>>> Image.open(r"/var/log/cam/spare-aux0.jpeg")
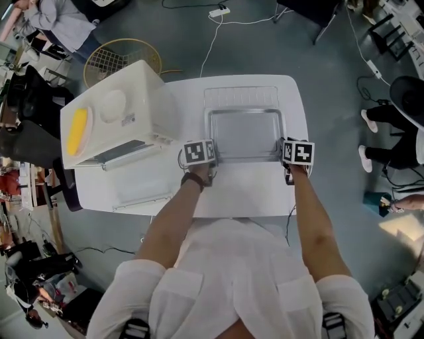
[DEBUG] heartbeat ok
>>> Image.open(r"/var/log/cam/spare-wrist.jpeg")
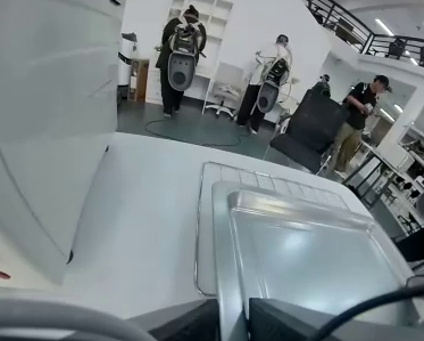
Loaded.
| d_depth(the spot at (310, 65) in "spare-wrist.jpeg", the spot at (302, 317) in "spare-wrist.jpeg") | 2.78 m |
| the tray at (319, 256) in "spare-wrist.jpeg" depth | 0.15 m |
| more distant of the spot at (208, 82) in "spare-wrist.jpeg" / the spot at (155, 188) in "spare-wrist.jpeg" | The spot at (208, 82) in "spare-wrist.jpeg" |
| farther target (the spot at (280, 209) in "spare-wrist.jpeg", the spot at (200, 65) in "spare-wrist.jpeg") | The spot at (200, 65) in "spare-wrist.jpeg" |
